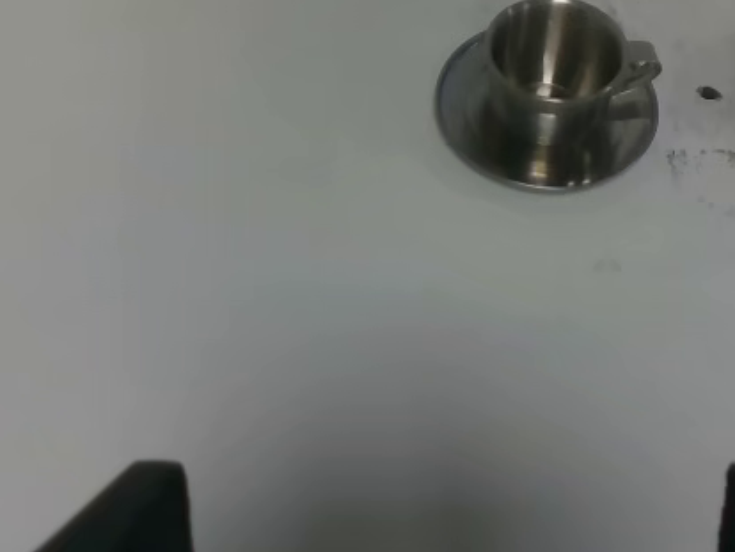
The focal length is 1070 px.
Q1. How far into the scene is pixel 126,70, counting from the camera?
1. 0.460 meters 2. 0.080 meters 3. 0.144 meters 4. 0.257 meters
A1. 1

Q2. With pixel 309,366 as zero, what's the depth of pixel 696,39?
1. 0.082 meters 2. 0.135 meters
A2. 1

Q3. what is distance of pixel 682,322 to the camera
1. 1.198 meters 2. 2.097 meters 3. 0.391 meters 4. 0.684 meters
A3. 3

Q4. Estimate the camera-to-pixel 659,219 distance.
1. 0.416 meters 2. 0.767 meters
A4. 1

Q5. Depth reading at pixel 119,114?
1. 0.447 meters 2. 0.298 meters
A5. 1

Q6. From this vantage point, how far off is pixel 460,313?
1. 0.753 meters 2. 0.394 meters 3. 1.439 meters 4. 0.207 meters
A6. 2

